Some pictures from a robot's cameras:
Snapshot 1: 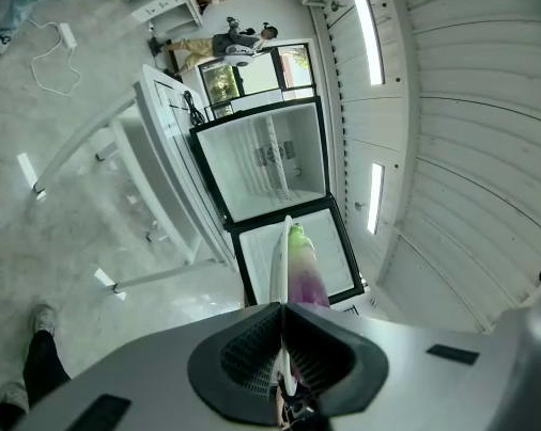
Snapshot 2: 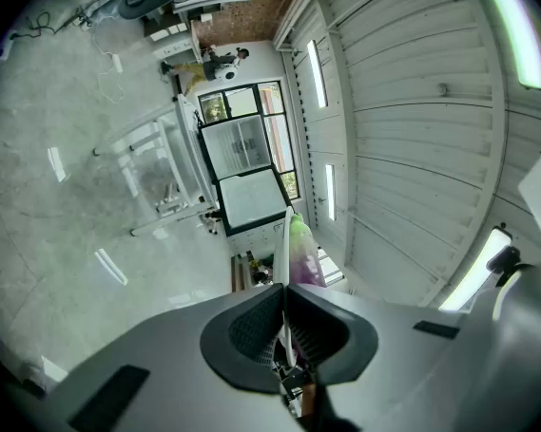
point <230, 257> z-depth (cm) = 378
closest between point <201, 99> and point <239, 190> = point <239, 190>
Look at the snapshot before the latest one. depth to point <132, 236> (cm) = 99
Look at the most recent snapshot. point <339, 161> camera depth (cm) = 263
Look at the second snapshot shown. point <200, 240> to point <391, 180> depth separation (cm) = 69
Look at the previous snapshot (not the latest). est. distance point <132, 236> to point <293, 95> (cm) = 363
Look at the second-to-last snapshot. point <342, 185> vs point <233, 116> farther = point <342, 185>
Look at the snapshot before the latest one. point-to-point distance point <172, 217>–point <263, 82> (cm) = 348
